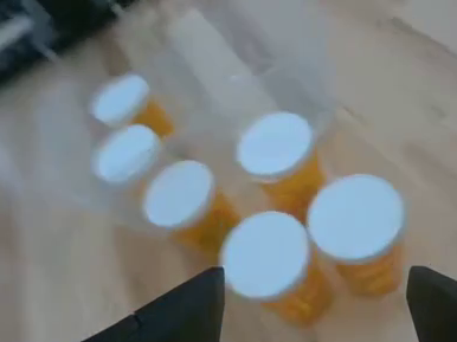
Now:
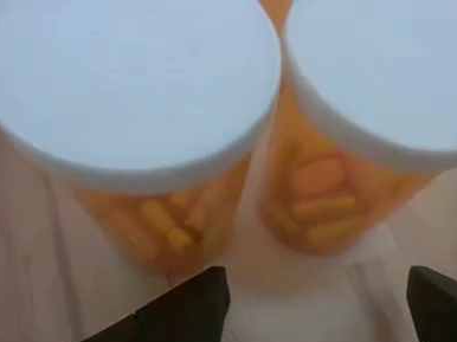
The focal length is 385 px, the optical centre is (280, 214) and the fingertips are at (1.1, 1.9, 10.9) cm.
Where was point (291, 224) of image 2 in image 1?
[358, 286]
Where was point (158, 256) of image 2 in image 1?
[300, 318]
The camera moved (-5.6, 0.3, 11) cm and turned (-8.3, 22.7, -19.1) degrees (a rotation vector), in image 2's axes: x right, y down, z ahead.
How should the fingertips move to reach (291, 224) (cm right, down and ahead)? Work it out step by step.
Match in image 1: (358, 286)
Lens distortion: small
With the camera's turn undone = (358, 286) rotated by (8.3, -22.7, 19.1) degrees = (187, 226)
Shift in x = 187 - 291 = -104 px
Pixels from centre = 187 - 280 = -93 px
Depth = (focal length * move right - pixels from centre * move ahead) / shift = (385 * (-5.6) - (-93) * 11) / (-104) = (-2156 - (-1023)) / (-104) = -1133 / (-104) = 10.9 cm
Right of the camera = (x - centre x) * depth / focal length = (291 - 280) * 10.9 / 385 = 0.3 cm
Down from the camera = (y - centre y) * depth / focal length = (224 - 214) * 10.9 / 385 = 0.3 cm
From the fingertips = (right, down, depth) - fingertips = (0.3, 0.3, 10.9) - (1.1, 1.9, 10.9) = (-0.8, -1.6, 0.0) cm
Between the fingers? maybe
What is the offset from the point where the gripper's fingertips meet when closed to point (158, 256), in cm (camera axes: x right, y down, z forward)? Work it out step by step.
Match in image 1: (300, 318)
Lens distortion: small
With the camera's turn undone = (300, 318) rotated by (8.3, -22.7, 19.1) degrees = (118, 240)
Shift in x = 118 - 158 = -40 px
Pixels from centre = 118 - 280 = -162 px
Depth = (focal length * move right - pixels from centre * move ahead) / shift = (385 * (-5.6) - (-162) * 11) / (-40) = (-2156 - (-1782)) / (-40) = -374 / (-40) = 9.3 cm
Right of the camera = (x - centre x) * depth / focal length = (158 - 280) * 9.3 / 385 = -2.9 cm
Down from the camera = (y - centre y) * depth / focal length = (256 - 214) * 9.3 / 385 = 1.0 cm
From the fingertips = (right, down, depth) - fingertips = (-2.9, 1.0, 9.3) - (1.1, 1.9, 10.9) = (-4.0, -0.9, -1.6) cm
Between the fingers? maybe
